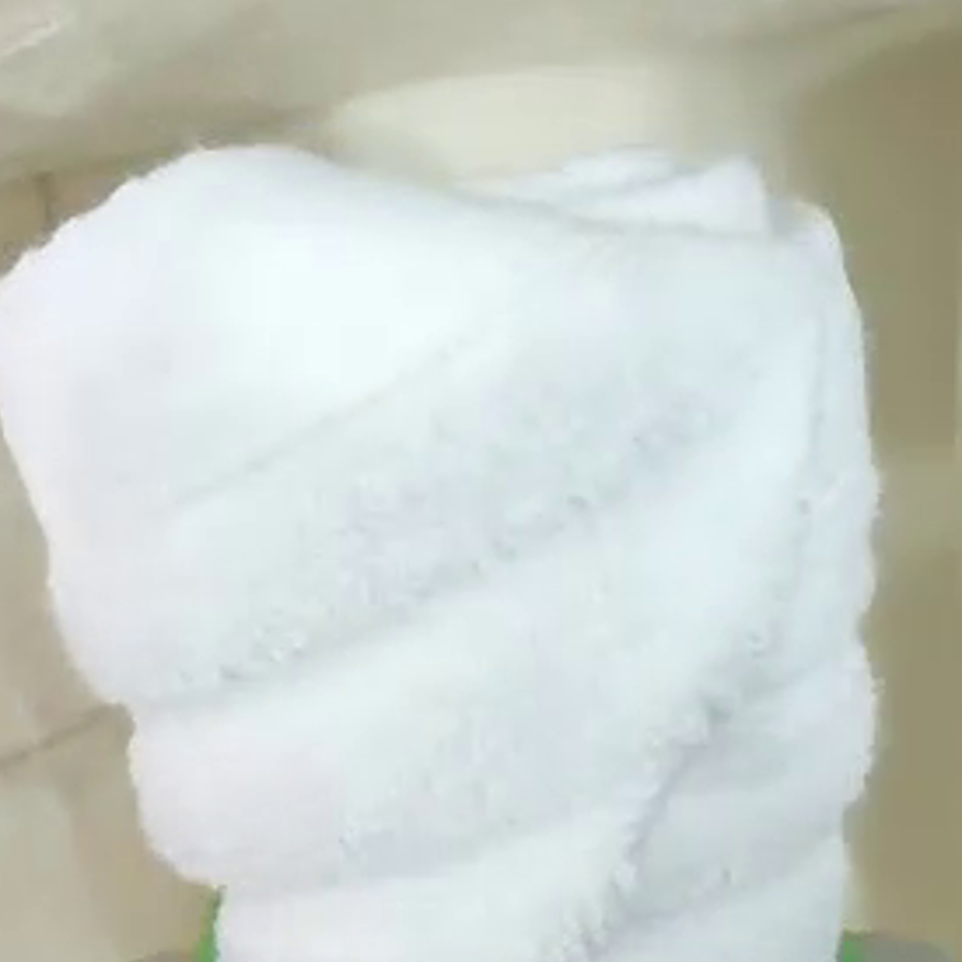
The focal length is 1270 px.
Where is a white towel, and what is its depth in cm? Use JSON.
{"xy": [456, 508], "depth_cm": 9.1}
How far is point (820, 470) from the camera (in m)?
0.100
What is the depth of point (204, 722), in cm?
9.7
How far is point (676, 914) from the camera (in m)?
0.101
